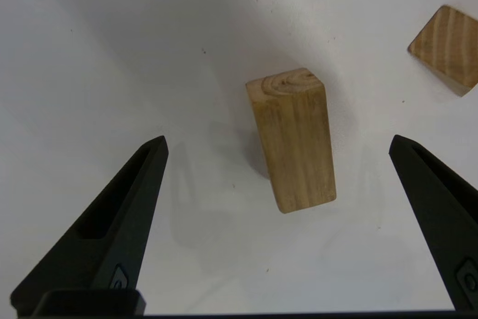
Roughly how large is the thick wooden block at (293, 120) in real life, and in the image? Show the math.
True size ≈ 6.4 cm
Edge pixels: (281, 73), (316, 205)
Size in pixels = sqrt((316 - 281)^2 + (205 - 73)^2) = 137 px
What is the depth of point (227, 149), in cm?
15.4
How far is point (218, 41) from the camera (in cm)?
12.7
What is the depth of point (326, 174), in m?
0.135
